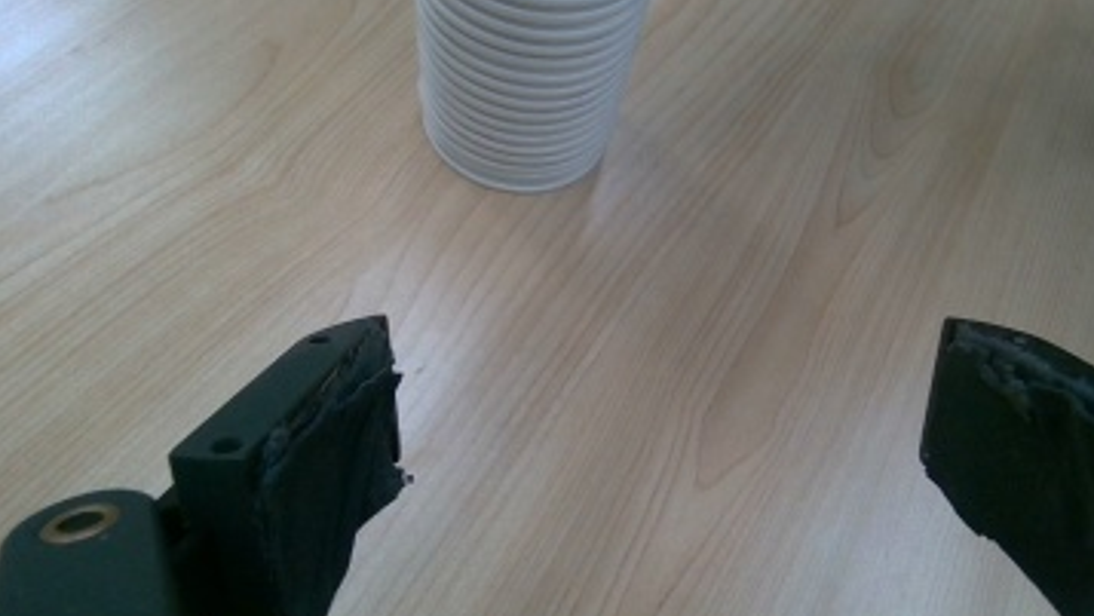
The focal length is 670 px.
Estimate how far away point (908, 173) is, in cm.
28.9
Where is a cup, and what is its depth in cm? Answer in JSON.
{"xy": [528, 38], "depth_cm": 18.5}
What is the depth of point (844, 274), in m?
0.259
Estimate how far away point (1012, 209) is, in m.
0.292
